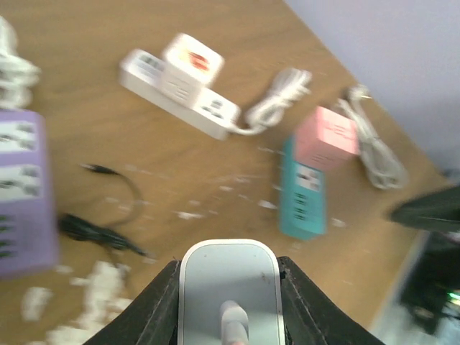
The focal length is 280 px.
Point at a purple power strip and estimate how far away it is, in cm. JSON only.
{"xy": [29, 244], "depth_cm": 23.6}
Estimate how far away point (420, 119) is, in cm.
62.7
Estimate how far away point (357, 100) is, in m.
0.593
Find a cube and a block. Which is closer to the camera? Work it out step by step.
Cube: pixel (194, 65), depth ≈ 31.9 cm
Block: pixel (325, 138), depth ≈ 35.5 cm
Depths: 31.9 < 35.5
Answer: cube
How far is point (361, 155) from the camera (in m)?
0.497
